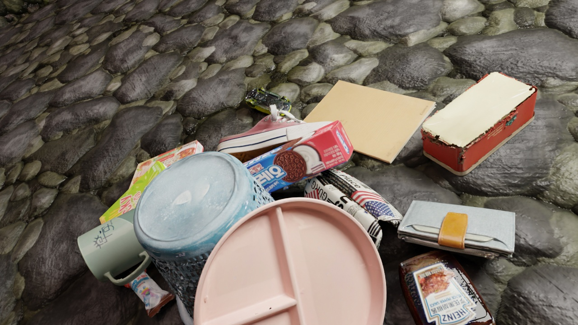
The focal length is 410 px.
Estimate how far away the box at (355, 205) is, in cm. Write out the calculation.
Edge pixels: (321, 172), (396, 226)
Actual size parallel to the image plane ≈ 13.8 cm
Apparent size = √((396 - 321)² + (226 - 172)²) = 92 px
Distance = focal length × actual size / apparent size = 410 × 13.8 / 92 = 61.5 cm
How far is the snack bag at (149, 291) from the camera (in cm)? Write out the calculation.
Edge pixels: (137, 276), (162, 307)
Actual size parallel to the image plane ≈ 6.1 cm
Apparent size = √((162 - 137)² + (307 - 276)²) = 40 px
Distance = focal length × actual size / apparent size = 410 × 6.1 / 40 = 62.5 cm
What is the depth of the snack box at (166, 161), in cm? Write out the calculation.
Edge pixels: (131, 179), (202, 144)
Actual size parallel to the image plane ≈ 15.3 cm
Apparent size = √((202 - 131)² + (179 - 144)²) = 79 px
Distance = focal length × actual size / apparent size = 410 × 15.3 / 79 = 79.4 cm
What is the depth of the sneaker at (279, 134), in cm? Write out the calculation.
Edge pixels: (217, 150), (331, 122)
Actual size parallel to the image plane ≈ 21.0 cm
Apparent size = √((331 - 217)² + (150 - 122)²) = 117 px
Distance = focal length × actual size / apparent size = 410 × 21.0 / 117 = 73.6 cm
